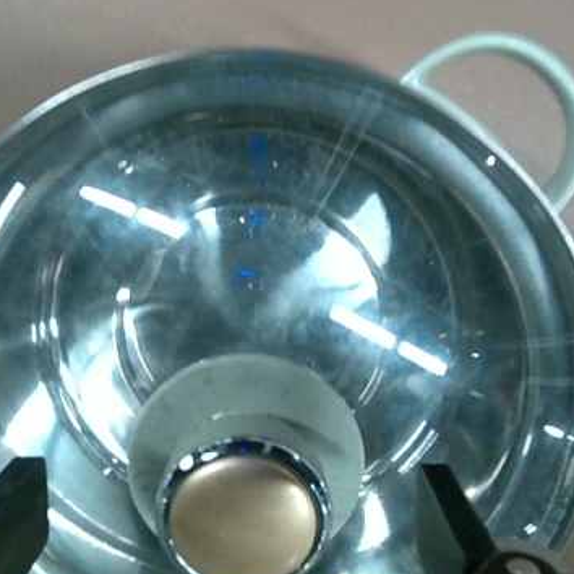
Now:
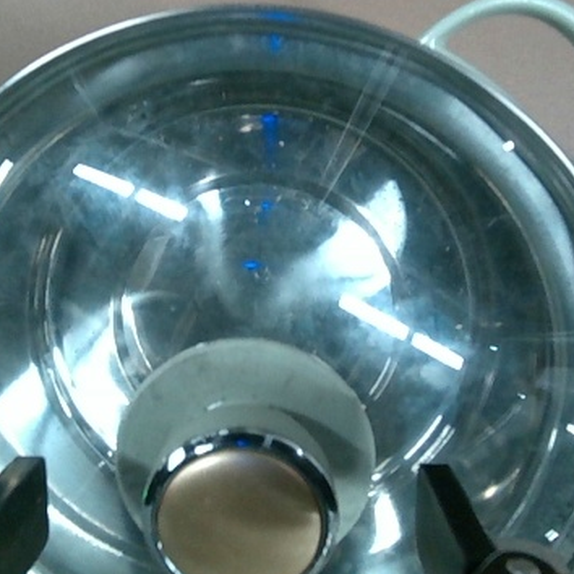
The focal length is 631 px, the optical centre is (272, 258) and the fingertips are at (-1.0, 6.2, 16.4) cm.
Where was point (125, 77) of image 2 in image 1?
[132, 111]
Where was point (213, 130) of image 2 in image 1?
[210, 152]
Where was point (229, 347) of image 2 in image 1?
[231, 362]
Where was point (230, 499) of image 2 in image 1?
[234, 501]
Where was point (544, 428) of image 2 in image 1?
[519, 432]
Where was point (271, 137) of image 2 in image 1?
[265, 158]
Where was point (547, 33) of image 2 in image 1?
[522, 69]
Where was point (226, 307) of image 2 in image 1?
[223, 319]
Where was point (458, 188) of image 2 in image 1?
[440, 208]
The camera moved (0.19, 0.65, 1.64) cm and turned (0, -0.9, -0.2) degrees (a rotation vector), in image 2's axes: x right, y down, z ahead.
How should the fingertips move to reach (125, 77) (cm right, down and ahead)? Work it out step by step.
Same point in image 1: (132, 111)
Lens distortion: small
With the camera's turn undone = (132, 111) rotated by (0, 0.9, 0.2) degrees = (143, 111)
Parallax in y = 111 − 77 = 34 px
Pixels from centre = 111 − 258 = -147 px
Depth = (focal length × move down − pixels from centre × move ahead) / parallax = (631 × 0.65 − (-147) × 1.64) / 34 = (410.15 − (-241.08)) / 34 = 651.23 / 34 = 19.2 cm
Right of the camera = (x − centre x) × depth / focal length = (125 − 272) × 19.2 / 631 = -4.5 cm
Down from the camera = (y − centre y) × depth / focal length = (77 − 258) × 19.2 / 631 = -5.5 cm
From the fingertips = (right, down, depth) − fingertips = (-4.5, -5.5, 19.2) − (-1.0, 6.2, 16.4) = (-3.5, -11.7, 2.8) cm
If I closed now, would that point be between the fingertips? no
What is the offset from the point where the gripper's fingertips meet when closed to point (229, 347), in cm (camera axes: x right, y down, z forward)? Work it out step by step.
Same point in image 1: (231, 362)
Lens distortion: small
With the camera's turn undone = (231, 362) rotated by (0, 0.9, 0.2) degrees = (241, 362)
Parallax in y = 362 − 347 = 15 px
Pixels from centre = 362 − 258 = 104 px
Depth = (focal length × move down − pixels from centre × move ahead) / parallax = (631 × 0.65 − 104 × 1.64) / 15 = (410.15 − 170.56) / 15 = 239.59 / 15 = 16.0 cm
Right of the camera = (x − centre x) × depth / focal length = (229 − 272) × 16.0 / 631 = -1.1 cm
Down from the camera = (y − centre y) × depth / focal length = (347 − 258) × 16.0 / 631 = 2.3 cm
From the fingertips = (right, down, depth) − fingertips = (-1.1, 2.3, 16.0) − (-1.0, 6.2, 16.4) = (-0.1, -3.9, -0.4) cm
If I closed now, would that point be between the fingertips? no
